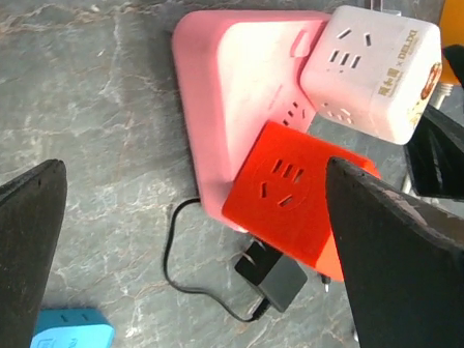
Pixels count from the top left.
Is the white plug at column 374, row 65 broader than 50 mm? Yes
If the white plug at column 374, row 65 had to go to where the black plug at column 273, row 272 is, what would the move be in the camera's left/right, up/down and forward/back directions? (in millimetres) 39 mm left; 137 mm down; 81 mm forward
